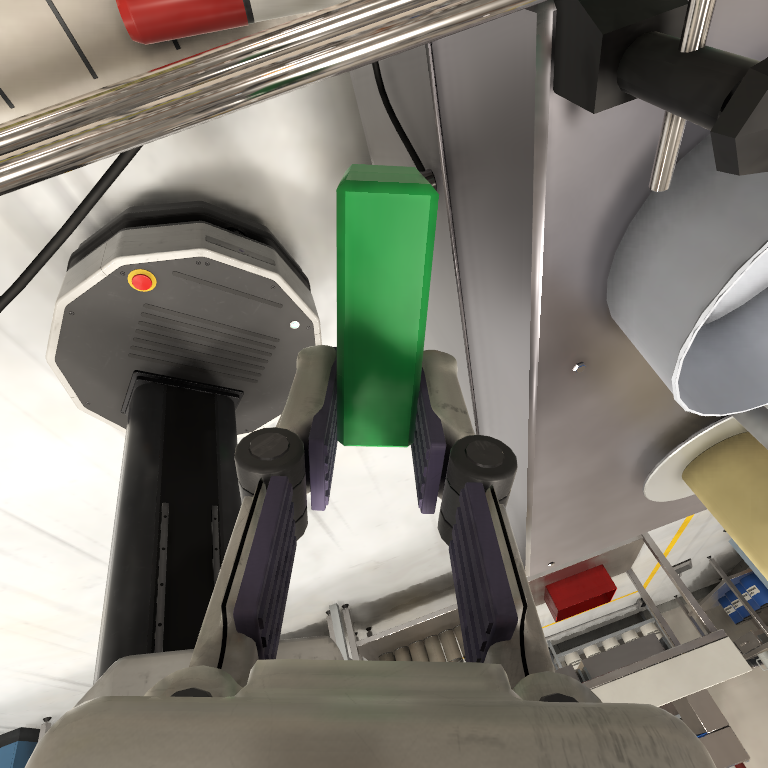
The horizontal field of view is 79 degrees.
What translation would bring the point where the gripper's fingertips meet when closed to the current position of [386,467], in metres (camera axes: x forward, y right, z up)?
(1.862, 0.013, -0.352)

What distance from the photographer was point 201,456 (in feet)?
3.068

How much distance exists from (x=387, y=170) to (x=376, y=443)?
0.073m

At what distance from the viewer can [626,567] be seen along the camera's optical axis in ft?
10.673

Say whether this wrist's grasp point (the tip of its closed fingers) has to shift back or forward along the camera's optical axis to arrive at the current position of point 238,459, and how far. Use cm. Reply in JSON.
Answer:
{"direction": "back", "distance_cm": 3.9}

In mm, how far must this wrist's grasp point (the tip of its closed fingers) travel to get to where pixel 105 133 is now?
118

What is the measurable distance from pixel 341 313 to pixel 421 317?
19 millimetres

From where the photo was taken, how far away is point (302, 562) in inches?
95.06

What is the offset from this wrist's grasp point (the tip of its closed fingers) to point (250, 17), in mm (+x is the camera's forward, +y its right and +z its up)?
(54, -52, 157)

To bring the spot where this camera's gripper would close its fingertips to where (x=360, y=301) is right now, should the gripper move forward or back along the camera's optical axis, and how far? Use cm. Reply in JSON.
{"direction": "back", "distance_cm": 2.7}

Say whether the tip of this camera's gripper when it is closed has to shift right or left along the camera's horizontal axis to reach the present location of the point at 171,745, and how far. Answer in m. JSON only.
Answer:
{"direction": "left", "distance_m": 0.018}

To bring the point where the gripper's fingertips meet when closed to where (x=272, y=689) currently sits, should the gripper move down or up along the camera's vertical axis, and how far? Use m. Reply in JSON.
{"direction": "down", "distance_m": 0.028}

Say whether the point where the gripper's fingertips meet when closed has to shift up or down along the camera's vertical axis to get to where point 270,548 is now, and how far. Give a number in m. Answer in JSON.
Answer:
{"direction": "down", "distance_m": 0.021}

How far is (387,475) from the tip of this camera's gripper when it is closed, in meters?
1.950

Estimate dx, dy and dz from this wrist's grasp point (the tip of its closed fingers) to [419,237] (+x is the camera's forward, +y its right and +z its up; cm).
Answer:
(-3.4, 1.0, 4.0)

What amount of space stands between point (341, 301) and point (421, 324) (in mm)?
20

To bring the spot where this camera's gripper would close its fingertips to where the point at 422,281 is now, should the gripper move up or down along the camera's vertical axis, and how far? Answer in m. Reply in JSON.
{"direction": "up", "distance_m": 0.031}

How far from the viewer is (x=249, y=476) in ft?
0.316

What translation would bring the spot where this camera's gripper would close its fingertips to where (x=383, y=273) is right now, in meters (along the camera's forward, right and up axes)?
(-0.030, 0.002, 0.033)

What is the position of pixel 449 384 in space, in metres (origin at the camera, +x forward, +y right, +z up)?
(0.127, 0.018, 0.000)
